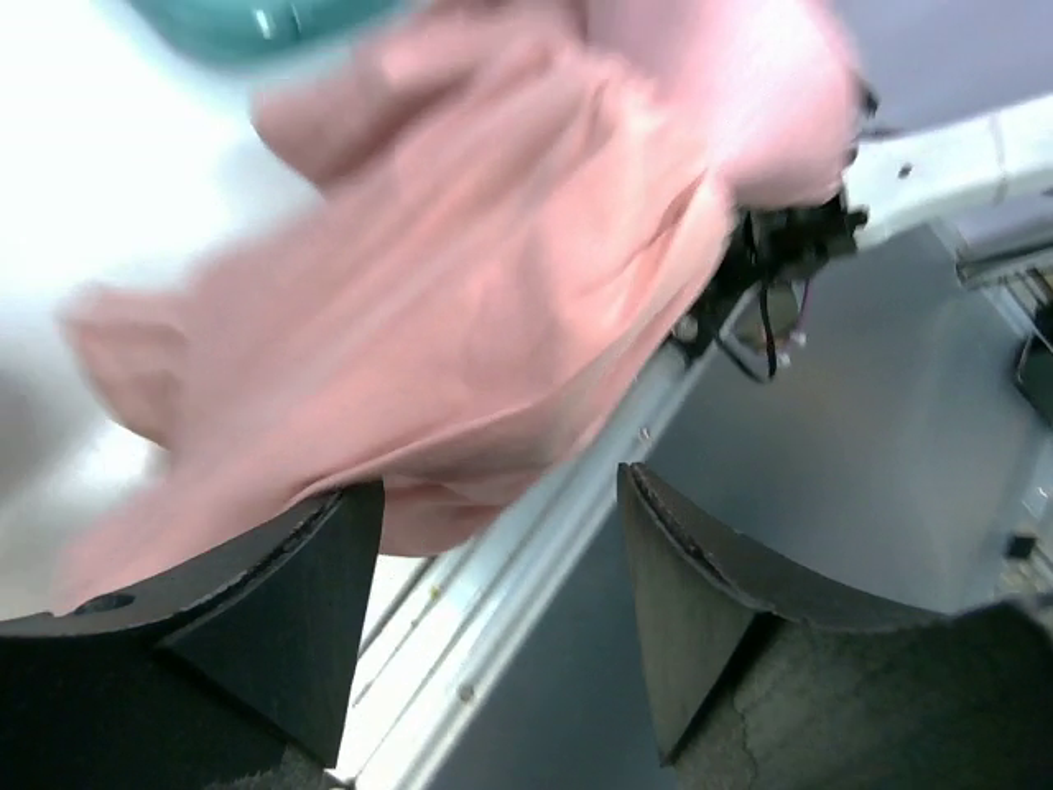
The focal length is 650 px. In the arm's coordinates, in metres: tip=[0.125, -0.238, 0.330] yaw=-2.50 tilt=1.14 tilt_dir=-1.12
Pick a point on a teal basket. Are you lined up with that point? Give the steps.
Teal basket: pixel (218, 32)
Going straight down, the gripper lands at: (336, 519)
Error right in the picture ≈ -0.099 m
Error up in the picture ≈ 0.270 m
Picture right, in the arm's axes = (cos(yaw), sin(yaw)) = (cos(-2.50), sin(-2.50)) = (-0.801, -0.598)
Picture up, in the arm's axes = (-sin(yaw), cos(yaw)) = (0.598, -0.801)
Move = error right · picture right + error up · picture up = -0.099 · (-0.801, -0.598) + 0.270 · (0.598, -0.801) = (0.241, -0.157) m
Goal = tip + move = (0.125, -0.238) + (0.241, -0.157) = (0.366, -0.395) m
Length of the move = √(0.241² + (-0.157)²) = 0.288 m
Lined up (within 0.02 m)? 0.288 ≥ 0.02, so no
